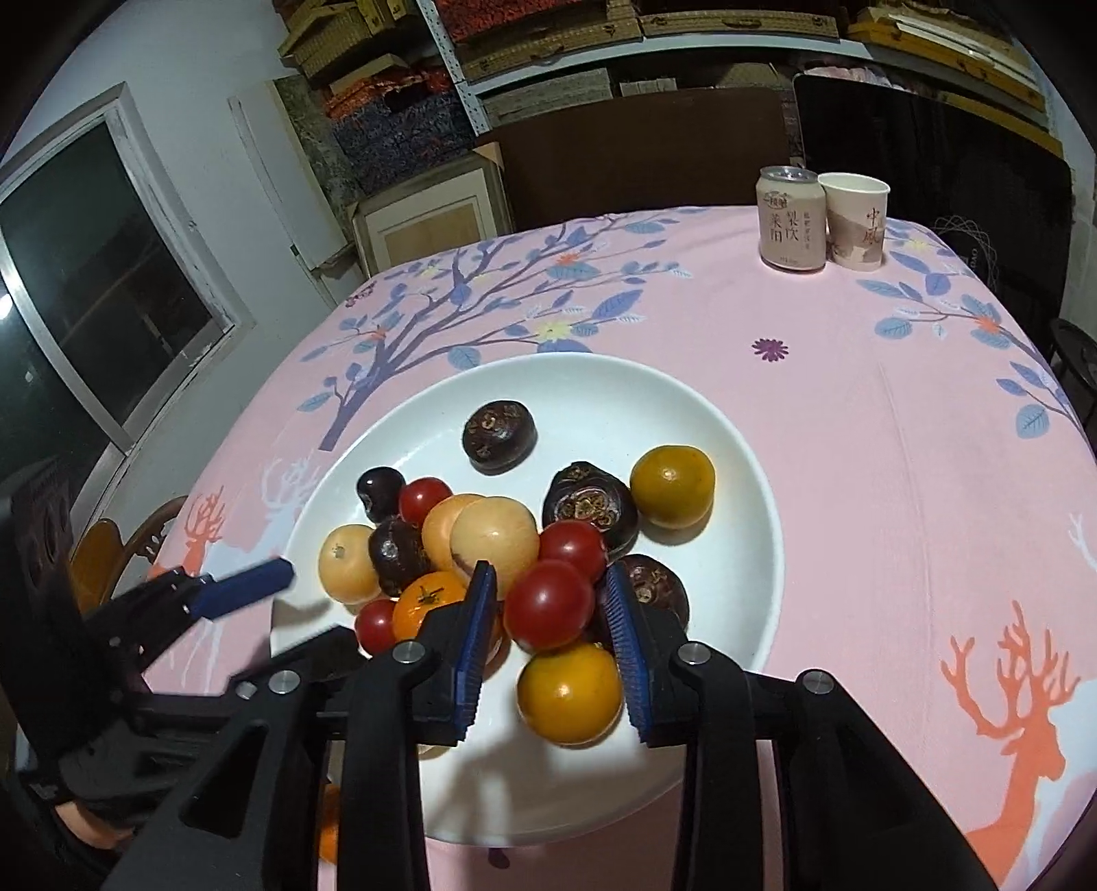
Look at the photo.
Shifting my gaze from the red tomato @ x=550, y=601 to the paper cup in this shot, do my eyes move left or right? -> Right
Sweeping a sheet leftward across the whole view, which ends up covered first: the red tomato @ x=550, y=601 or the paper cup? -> The paper cup
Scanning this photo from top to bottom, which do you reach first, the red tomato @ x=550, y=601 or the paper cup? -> The paper cup
